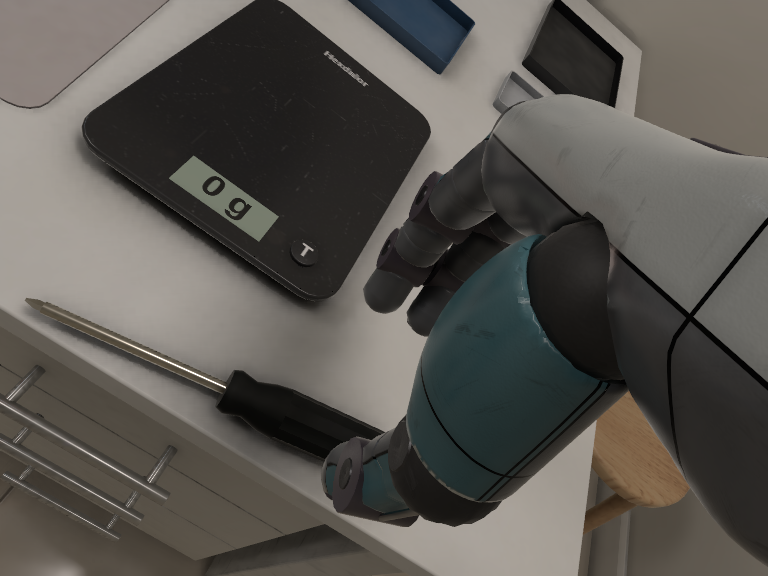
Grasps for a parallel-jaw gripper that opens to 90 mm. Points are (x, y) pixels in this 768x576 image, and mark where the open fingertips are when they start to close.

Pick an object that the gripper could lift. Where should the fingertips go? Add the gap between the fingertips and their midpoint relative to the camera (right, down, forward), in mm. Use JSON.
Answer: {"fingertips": [[113, 379], [143, 330]], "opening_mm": 29, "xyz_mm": [-124, 32, 261]}

